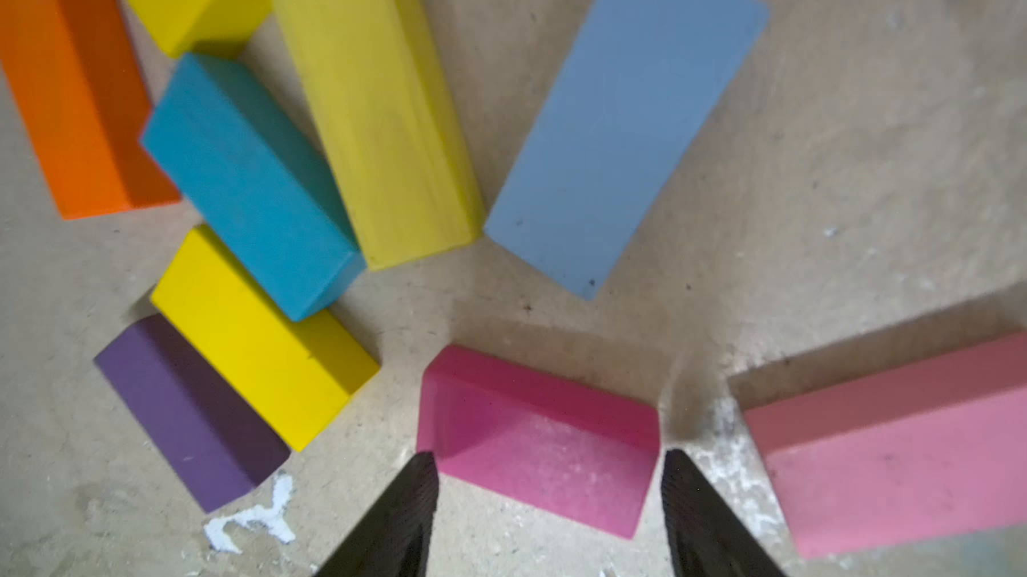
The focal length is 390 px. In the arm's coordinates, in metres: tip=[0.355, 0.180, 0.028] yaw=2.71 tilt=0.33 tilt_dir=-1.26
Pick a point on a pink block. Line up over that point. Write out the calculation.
Pink block: at (557, 444)
Spot straight below the gripper: (549, 468)
Error right in the picture ≈ 0.002 m
Error up in the picture ≈ 0.006 m
Picture right, in the arm's axes = (cos(yaw), sin(yaw)) = (cos(2.71), sin(2.71)) = (-0.908, 0.418)
Picture up, in the arm's axes = (-sin(yaw), cos(yaw)) = (-0.418, -0.908)
Move = error right × picture right + error up × picture up = 0.002 × (-0.908, 0.418) + 0.006 × (-0.418, -0.908) = (-0.004, -0.005) m
Goal = tip + move = (0.355, 0.180) + (-0.004, -0.005) = (0.351, 0.175) m
Distance to move = √((-0.004)² + (-0.005)²) = 0.006 m
Lined up to begin with (within 0.02 m)? 0.006 < 0.02, so yes
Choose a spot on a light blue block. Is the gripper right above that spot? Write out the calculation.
Light blue block: at (671, 28)
Spot straight below the gripper: (549, 468)
Error right in the picture ≈ 0.023 m
Error up in the picture ≈ 0.092 m
Picture right, in the arm's axes = (cos(yaw), sin(yaw)) = (cos(2.71), sin(2.71)) = (-0.908, 0.418)
Picture up, in the arm's axes = (-sin(yaw), cos(yaw)) = (-0.418, -0.908)
Move = error right × picture right + error up × picture up = 0.023 × (-0.908, 0.418) + 0.092 × (-0.418, -0.908) = (-0.059, -0.074) m
Goal = tip + move = (0.355, 0.180) + (-0.059, -0.074) = (0.296, 0.106) m
Distance to move = √((-0.059)² + (-0.074)²) = 0.095 m
Lined up (within 0.02 m)? 0.095 ≥ 0.02, so no
